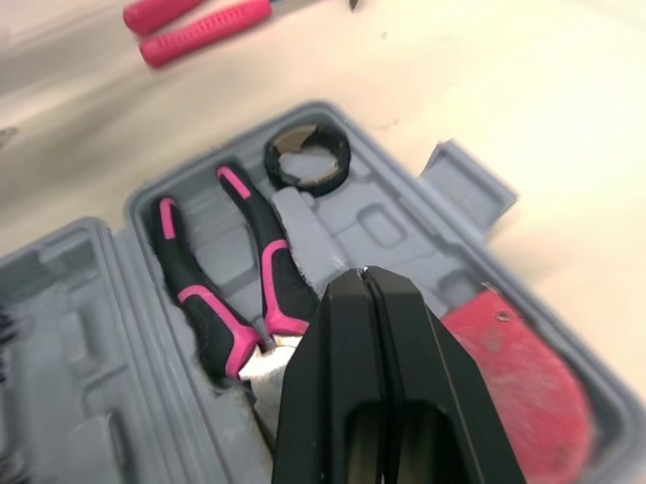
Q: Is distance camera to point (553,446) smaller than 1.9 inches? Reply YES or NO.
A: NO.
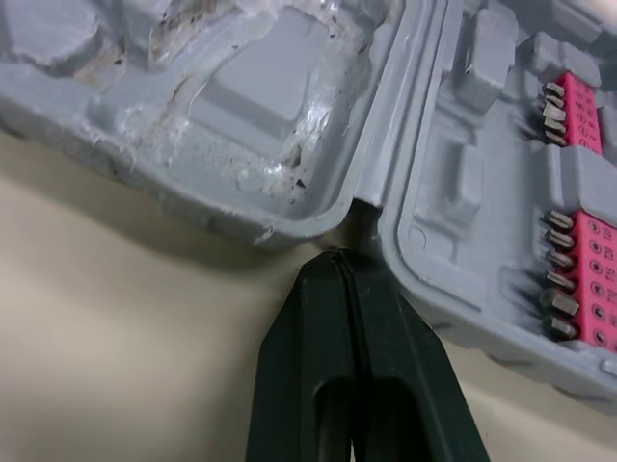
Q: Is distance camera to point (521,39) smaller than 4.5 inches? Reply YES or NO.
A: NO.
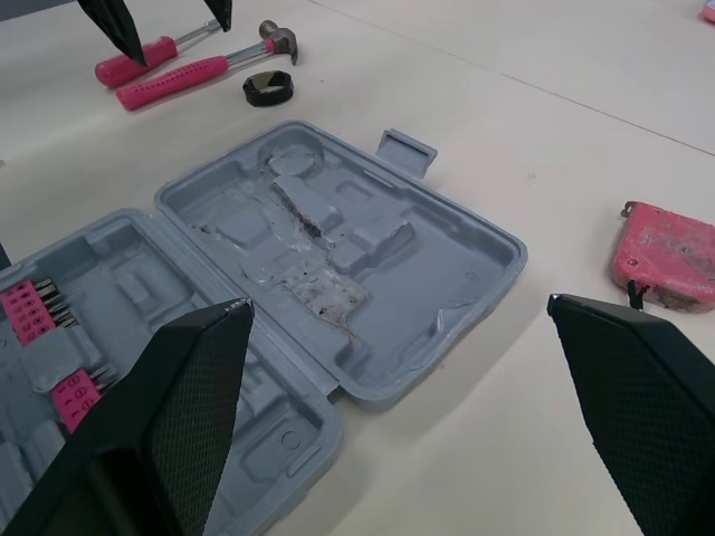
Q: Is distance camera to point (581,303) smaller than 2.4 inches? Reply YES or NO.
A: NO.
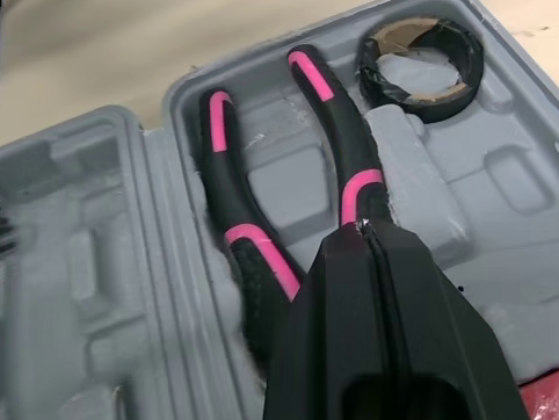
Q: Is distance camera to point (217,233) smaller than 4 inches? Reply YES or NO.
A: NO.
